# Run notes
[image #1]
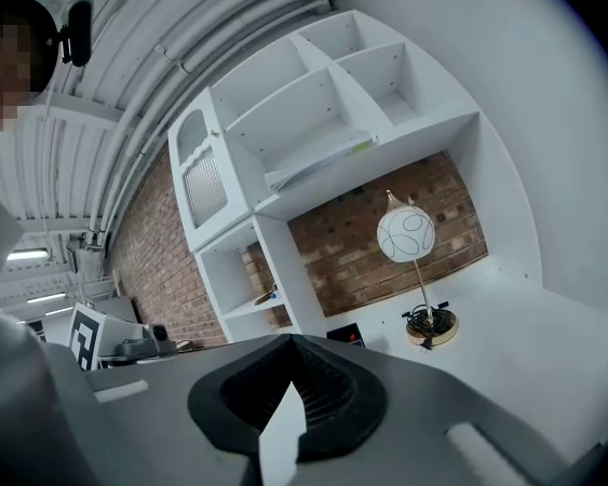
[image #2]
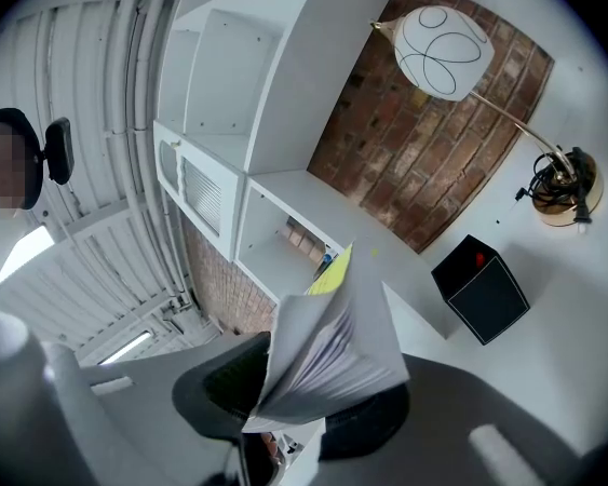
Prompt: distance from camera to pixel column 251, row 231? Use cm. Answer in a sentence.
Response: Pixel column 251, row 231 is at a depth of 45.5cm.

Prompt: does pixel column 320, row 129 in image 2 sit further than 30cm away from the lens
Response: yes

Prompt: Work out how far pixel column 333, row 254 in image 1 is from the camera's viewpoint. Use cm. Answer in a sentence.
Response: From the lens, pixel column 333, row 254 in image 1 is about 67.5cm away.

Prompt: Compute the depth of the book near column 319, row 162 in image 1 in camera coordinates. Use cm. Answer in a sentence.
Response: The depth of the book near column 319, row 162 in image 1 is 34.4cm.

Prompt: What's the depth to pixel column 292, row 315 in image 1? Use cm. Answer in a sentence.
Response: The distance between the lens and pixel column 292, row 315 in image 1 is 41.1cm.

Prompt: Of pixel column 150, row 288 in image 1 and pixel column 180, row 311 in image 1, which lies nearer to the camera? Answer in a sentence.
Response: Weighing pixel column 150, row 288 in image 1 against pixel column 180, row 311 in image 1 for camera distance, the nearer is pixel column 180, row 311 in image 1.

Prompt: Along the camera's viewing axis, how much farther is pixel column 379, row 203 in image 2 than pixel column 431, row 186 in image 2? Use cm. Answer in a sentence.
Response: The extra depth of pixel column 379, row 203 in image 2 over pixel column 431, row 186 in image 2 is 9.1cm.

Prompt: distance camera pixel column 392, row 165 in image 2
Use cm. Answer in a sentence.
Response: Pixel column 392, row 165 in image 2 appears at a camera distance of 37.9cm.

